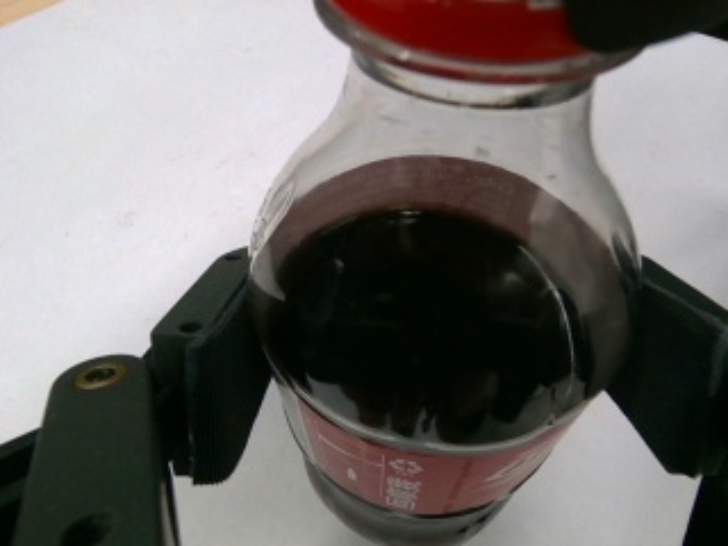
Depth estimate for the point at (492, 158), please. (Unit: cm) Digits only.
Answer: 6.2
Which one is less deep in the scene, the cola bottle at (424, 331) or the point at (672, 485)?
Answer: cola bottle at (424, 331)
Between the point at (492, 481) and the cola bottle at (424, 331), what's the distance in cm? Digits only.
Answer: 3.5
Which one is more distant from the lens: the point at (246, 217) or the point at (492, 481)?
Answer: point at (246, 217)
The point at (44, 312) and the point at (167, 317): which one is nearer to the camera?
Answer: point at (167, 317)
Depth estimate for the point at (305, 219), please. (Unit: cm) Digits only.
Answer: 7.3
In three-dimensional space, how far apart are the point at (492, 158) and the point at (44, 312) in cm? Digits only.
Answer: 23.0
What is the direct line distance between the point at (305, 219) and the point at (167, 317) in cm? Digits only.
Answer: 2.9
